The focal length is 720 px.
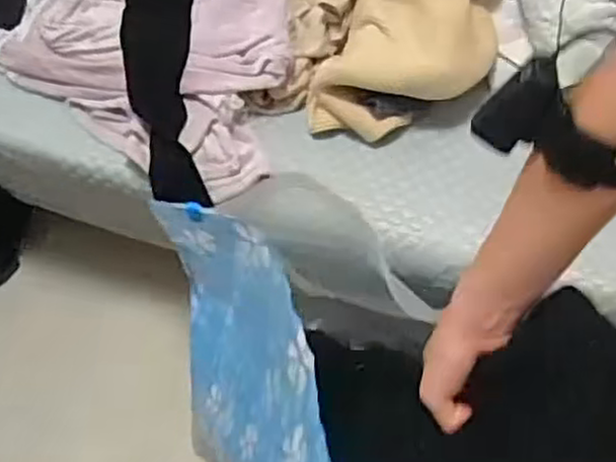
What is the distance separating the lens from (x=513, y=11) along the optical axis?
101.2 cm

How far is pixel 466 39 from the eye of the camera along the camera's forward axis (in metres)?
1.007

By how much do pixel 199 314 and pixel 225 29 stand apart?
41.6cm

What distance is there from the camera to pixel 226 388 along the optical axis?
0.785 m

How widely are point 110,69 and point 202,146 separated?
17.8 cm

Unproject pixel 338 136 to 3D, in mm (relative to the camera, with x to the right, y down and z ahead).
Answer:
(45, -138, 1029)

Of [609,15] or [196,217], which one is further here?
[609,15]

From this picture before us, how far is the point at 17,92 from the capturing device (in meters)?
1.091

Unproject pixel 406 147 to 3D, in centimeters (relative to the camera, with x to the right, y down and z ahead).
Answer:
(14.1, -12.0, 101.0)

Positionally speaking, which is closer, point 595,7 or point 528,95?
point 528,95

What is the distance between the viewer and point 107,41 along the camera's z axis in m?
1.036

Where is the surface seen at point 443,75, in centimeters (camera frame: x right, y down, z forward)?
(19.3, -22.2, 99.2)

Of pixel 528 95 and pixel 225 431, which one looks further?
pixel 225 431

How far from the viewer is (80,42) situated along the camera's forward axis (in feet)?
3.473

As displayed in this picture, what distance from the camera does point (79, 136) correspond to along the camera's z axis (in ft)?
3.454

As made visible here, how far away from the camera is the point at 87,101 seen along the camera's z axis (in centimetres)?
105.0

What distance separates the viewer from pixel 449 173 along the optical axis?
99.2 cm

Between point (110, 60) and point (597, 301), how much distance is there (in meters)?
0.746

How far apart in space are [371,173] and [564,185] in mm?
550

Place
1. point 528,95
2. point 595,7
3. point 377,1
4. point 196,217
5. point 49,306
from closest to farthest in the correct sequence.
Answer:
point 528,95, point 196,217, point 595,7, point 377,1, point 49,306

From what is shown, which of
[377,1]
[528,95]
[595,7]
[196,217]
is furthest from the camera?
[377,1]

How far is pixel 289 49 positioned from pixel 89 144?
31.4cm

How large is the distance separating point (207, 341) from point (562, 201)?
484mm
